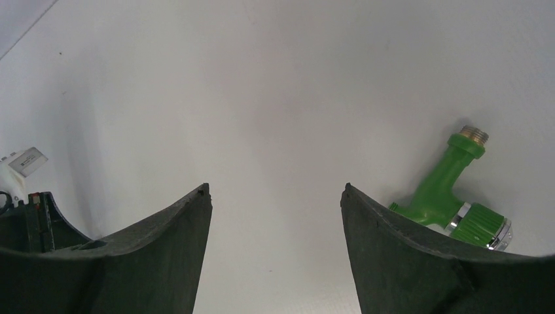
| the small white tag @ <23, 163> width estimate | 2.4 cm |
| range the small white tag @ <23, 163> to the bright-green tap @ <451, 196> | 47.6 cm |
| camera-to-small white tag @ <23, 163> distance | 34.8 cm |
